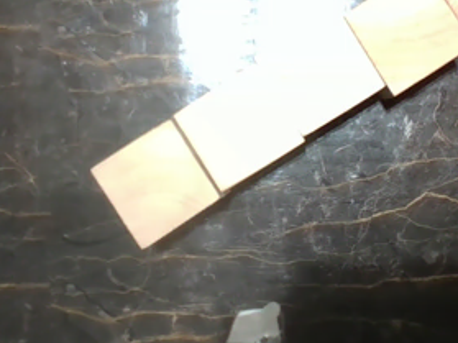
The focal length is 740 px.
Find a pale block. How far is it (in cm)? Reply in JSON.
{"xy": [406, 25], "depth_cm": 37.3}
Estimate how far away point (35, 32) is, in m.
0.424
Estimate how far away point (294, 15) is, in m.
0.423
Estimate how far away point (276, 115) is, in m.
0.375
